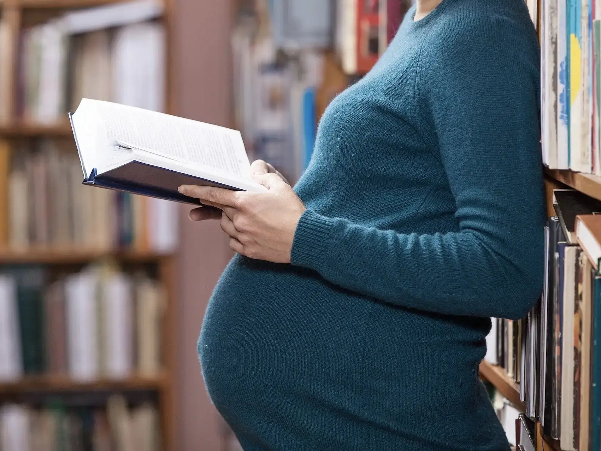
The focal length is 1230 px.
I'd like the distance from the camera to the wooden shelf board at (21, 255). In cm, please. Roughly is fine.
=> Roughly 282 cm from the viewpoint.
